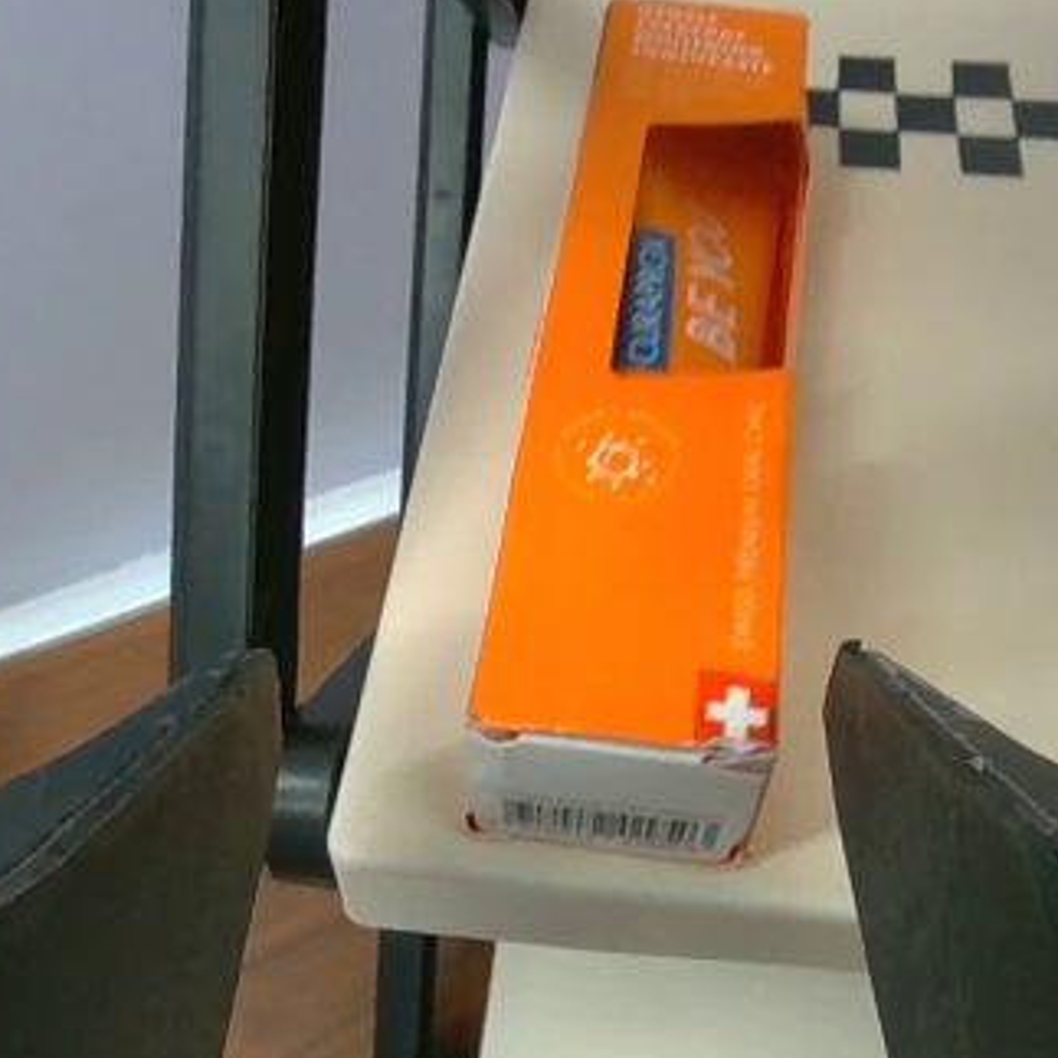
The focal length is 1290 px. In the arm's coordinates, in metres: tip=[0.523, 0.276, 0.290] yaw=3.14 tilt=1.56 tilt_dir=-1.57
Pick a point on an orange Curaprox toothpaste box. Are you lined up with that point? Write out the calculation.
Orange Curaprox toothpaste box: at (623, 702)
Going straight down, the gripper lands at: (549, 692)
Offset right in the picture ≈ 0.009 m
Offset up in the picture ≈ -0.002 m
Picture right, in the arm's axes = (cos(yaw), sin(yaw)) = (cos(3.14), sin(3.14)) = (-1.000, 0.002)
Picture up, in the arm's axes = (-sin(yaw), cos(yaw)) = (-0.002, -1.000)
Move = offset right · picture right + offset up · picture up = 0.009 · (-1.000, 0.002) + (-0.002) · (-0.002, -1.000) = (-0.009, 0.002) m
New position = tip + move = (0.523, 0.276) + (-0.009, 0.002) = (0.514, 0.278) m
Distance to move = √((-0.009)² + 0.002²) = 0.009 m
Lined up (within 0.02 m)? 0.009 < 0.02, so yes
